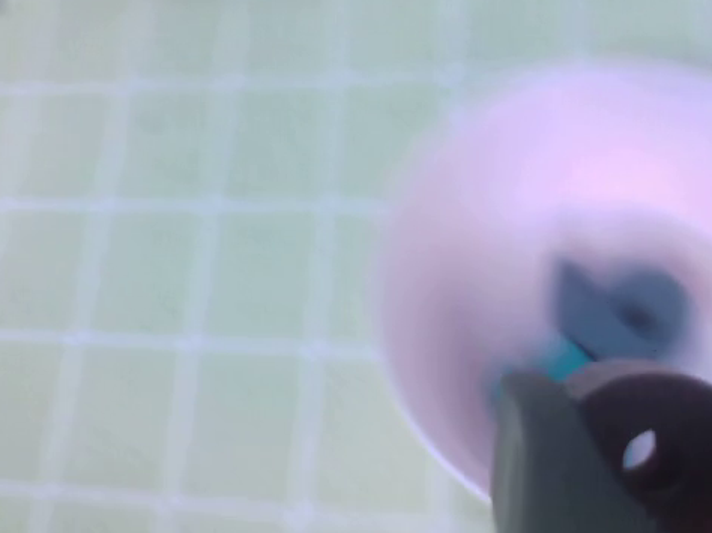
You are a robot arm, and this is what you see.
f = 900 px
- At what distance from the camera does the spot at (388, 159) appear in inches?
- 12.0 inches
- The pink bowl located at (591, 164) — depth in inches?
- 10.9 inches
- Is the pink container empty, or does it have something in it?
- It has something in it
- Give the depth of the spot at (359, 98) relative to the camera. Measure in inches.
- 12.5 inches
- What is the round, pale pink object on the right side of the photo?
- A bowl
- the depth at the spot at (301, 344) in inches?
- 11.0 inches
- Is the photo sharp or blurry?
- Blurry
